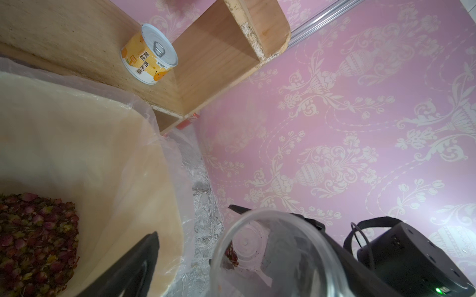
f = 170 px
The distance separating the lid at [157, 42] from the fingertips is 33 centimeters.
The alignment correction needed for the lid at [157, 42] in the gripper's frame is 14 centimeters left and 11 centimeters up.
